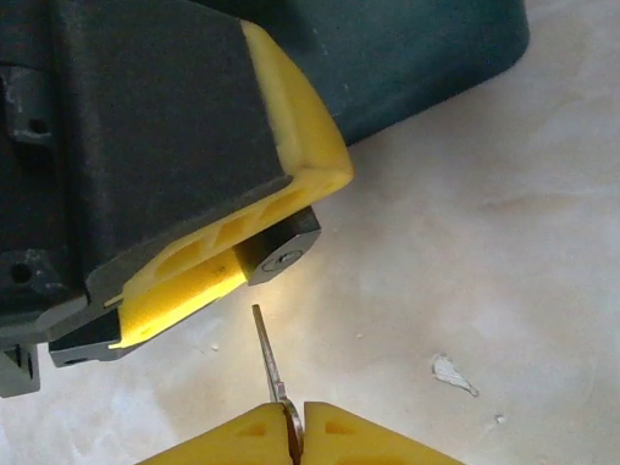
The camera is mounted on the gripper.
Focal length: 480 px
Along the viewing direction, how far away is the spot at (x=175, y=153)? From the viewpoint of this photo, the spot at (x=175, y=153) is 7.6 cm away.
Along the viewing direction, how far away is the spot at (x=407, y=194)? From the viewpoint of this photo, the spot at (x=407, y=194) is 14.2 cm away.
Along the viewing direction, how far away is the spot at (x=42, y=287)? From the viewpoint of this photo, the spot at (x=42, y=287) is 6.9 cm away.
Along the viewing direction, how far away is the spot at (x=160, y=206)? From the viewpoint of this photo, the spot at (x=160, y=206) is 7.1 cm away.
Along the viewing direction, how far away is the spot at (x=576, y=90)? From the viewpoint of this photo, the spot at (x=576, y=90) is 13.2 cm away.
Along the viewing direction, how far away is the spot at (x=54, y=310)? From the viewpoint of this photo, the spot at (x=54, y=310) is 7.1 cm away.
